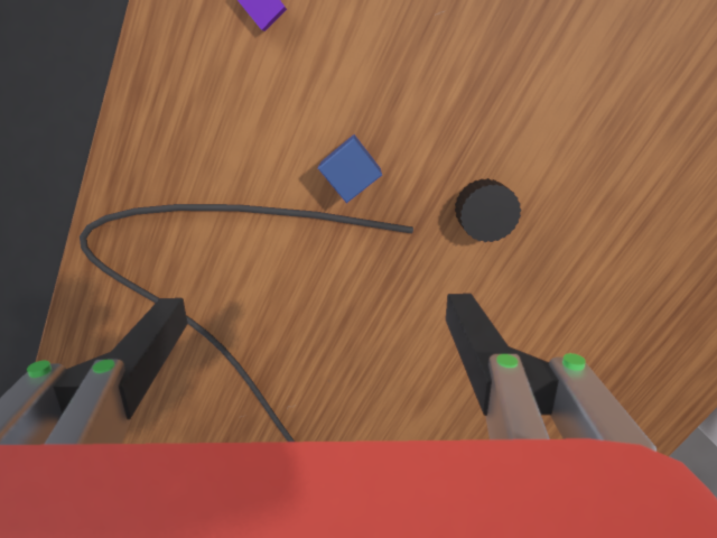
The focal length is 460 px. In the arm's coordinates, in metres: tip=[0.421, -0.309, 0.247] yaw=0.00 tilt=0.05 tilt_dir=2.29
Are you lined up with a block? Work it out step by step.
Block: at (263, 11)
Going straight down, the gripper lands at: (339, 191)
Offset right in the picture: about -0.046 m
Offset up in the picture: about 0.110 m
Picture right, in the arm's axes = (cos(yaw), sin(yaw)) = (cos(0.00), sin(0.00)) = (1.000, 0.000)
Picture up, in the arm's axes = (-sin(yaw), cos(yaw)) = (0.000, 1.000)
Move = offset right * picture right + offset up * picture up = -0.046 * (1.000, 0.000) + 0.110 * (0.000, 1.000) = (-0.046, 0.110) m
New position = tip + move = (0.421, -0.309) + (-0.046, 0.110) = (0.375, -0.199) m
Distance to move = sqrt((-0.046)^2 + 0.110^2) = 0.119 m
Lined up (within 0.02 m)? 0.119 >= 0.02, so no
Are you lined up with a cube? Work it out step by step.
Cube: at (350, 168)
Going straight down, the gripper lands at: (339, 191)
Offset right in the picture: about 0.007 m
Offset up in the picture: about 0.015 m
Picture right, in the arm's axes = (cos(yaw), sin(yaw)) = (cos(0.00), sin(0.00)) = (1.000, 0.000)
Picture up, in the arm's axes = (-sin(yaw), cos(yaw)) = (0.000, 1.000)
Move = offset right * picture right + offset up * picture up = 0.007 * (1.000, 0.000) + 0.015 * (0.000, 1.000) = (0.007, 0.015) m
New position = tip + move = (0.421, -0.309) + (0.007, 0.015) = (0.428, -0.294) m
Distance to move = sqrt(0.007^2 + 0.015^2) = 0.017 m
Lined up (within 0.02 m)? 0.017 < 0.02, so yes
